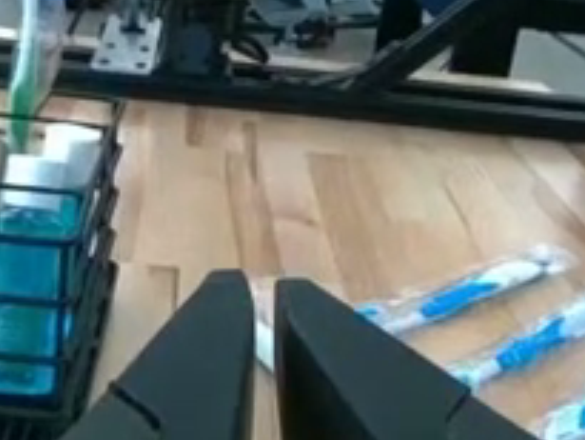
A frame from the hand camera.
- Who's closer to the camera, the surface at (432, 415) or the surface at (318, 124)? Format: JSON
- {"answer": "surface at (432, 415)"}
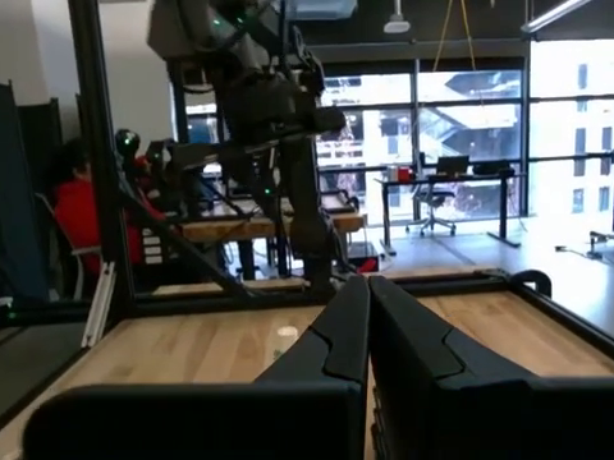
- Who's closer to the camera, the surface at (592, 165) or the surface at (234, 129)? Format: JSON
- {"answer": "surface at (234, 129)"}
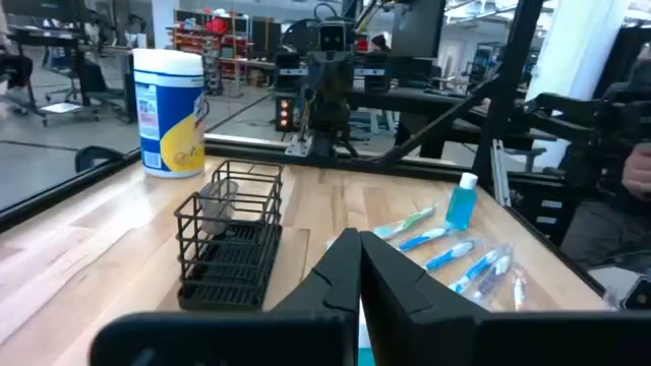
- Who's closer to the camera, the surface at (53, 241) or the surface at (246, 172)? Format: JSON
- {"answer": "surface at (53, 241)"}
